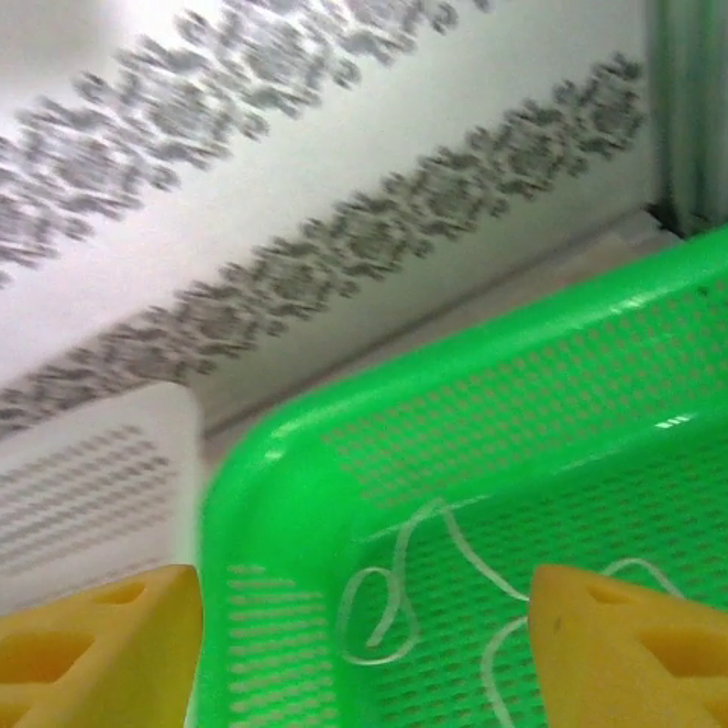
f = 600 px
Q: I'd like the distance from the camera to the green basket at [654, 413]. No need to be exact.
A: Around 303 mm.
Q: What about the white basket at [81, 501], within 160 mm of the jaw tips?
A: No.
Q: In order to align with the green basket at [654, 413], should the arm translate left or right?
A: Right.
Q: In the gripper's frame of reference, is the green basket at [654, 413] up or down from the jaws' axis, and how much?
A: Down 79 mm.
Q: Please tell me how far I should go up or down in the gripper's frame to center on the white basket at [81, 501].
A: Down 170 mm.
